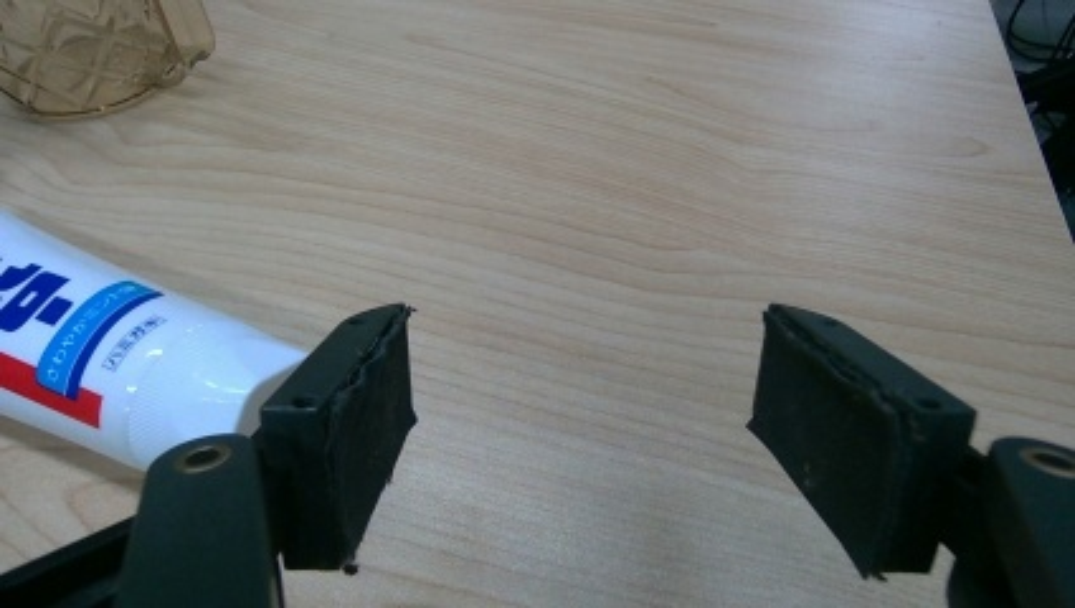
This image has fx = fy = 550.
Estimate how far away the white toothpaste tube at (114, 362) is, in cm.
12.1
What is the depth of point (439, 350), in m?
0.164
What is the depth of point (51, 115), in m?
0.223
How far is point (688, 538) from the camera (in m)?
0.134
